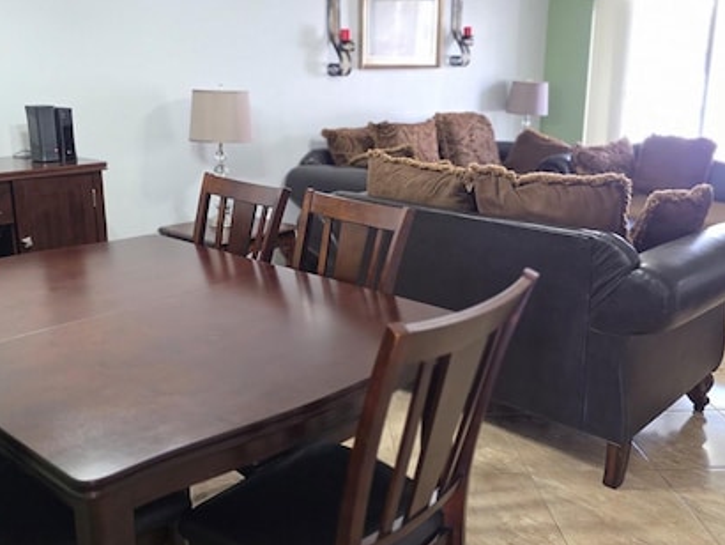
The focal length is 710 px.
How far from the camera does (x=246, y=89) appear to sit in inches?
168

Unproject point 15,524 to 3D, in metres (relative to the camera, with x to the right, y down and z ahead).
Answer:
(-0.68, 0.49, 1.40)

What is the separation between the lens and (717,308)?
2.78 meters

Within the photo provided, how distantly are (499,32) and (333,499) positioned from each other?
17.6ft

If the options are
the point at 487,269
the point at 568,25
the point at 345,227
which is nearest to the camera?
the point at 345,227

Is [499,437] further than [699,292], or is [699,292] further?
[499,437]

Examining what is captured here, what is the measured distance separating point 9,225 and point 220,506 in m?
1.95

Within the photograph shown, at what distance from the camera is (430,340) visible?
3.49 ft

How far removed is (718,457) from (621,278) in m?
0.91

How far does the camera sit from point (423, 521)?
1.42 meters

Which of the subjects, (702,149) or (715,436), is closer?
(715,436)

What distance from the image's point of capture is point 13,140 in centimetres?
330

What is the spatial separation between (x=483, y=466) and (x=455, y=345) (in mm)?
1558

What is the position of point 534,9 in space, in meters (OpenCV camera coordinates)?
(1.55, -2.36, 6.38)

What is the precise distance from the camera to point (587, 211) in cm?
239

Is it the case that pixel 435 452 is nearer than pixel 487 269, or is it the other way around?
pixel 435 452

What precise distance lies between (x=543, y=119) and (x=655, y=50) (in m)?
1.12

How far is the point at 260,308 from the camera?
1.78 meters

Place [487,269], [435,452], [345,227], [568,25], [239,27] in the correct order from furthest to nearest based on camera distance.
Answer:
1. [568,25]
2. [239,27]
3. [487,269]
4. [345,227]
5. [435,452]

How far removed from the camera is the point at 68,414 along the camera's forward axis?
1.24 metres

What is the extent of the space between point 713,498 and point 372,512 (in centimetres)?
149

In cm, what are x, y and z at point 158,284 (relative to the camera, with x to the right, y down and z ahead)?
(-57, 3, 198)

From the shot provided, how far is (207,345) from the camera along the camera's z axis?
1546 millimetres
